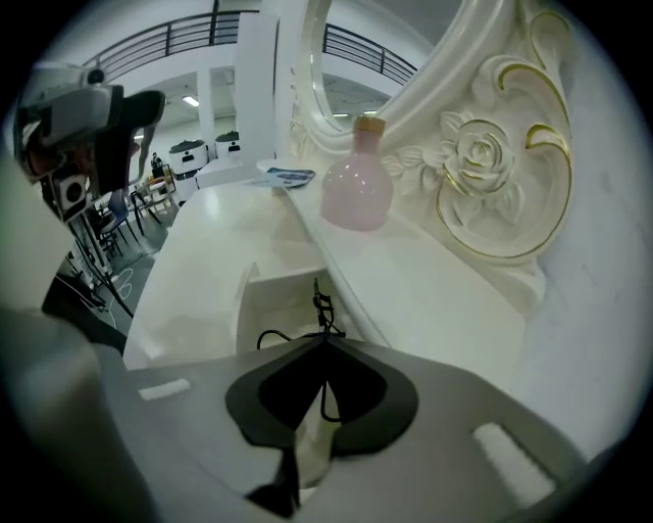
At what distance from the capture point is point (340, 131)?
9.99 inches

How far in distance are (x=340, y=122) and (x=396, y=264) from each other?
12.99 inches

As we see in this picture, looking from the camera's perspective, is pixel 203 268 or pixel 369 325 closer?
pixel 369 325

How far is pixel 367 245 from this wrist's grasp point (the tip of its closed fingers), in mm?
89

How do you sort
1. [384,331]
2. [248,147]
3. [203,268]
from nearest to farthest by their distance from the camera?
[384,331], [203,268], [248,147]

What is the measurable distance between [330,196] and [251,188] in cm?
48.6

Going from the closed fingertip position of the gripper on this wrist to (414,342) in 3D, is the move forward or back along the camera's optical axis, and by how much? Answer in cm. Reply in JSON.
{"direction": "back", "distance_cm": 2.8}

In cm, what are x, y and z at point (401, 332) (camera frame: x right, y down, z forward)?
(4.5, 4.4, 8.3)

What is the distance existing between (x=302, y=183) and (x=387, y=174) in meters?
0.17

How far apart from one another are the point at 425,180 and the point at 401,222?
0.06 meters

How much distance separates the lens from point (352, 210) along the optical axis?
14.8cm

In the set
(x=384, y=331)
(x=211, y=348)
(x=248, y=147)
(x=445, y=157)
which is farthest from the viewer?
(x=248, y=147)

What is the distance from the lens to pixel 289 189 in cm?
24.7

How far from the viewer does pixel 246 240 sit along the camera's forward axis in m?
0.28

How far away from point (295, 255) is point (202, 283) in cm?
15.4

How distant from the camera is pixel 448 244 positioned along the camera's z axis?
136mm

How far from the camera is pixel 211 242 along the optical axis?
26.6cm

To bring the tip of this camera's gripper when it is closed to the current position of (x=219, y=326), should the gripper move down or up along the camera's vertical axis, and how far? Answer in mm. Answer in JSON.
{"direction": "down", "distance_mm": 27}

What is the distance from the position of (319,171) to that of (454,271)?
0.33 metres

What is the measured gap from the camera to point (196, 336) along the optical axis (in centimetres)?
14.1

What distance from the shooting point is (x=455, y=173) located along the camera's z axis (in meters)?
0.10

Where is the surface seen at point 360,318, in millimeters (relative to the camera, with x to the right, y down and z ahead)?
(22, 37, 94)

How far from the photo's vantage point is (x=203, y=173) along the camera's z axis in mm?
819

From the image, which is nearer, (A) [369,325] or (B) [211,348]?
(A) [369,325]

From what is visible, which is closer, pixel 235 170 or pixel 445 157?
pixel 445 157

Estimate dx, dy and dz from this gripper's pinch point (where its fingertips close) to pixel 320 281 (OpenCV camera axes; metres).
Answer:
(0.001, -0.033, 0.043)

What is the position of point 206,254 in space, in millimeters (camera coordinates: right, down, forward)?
(-221, -10, 241)
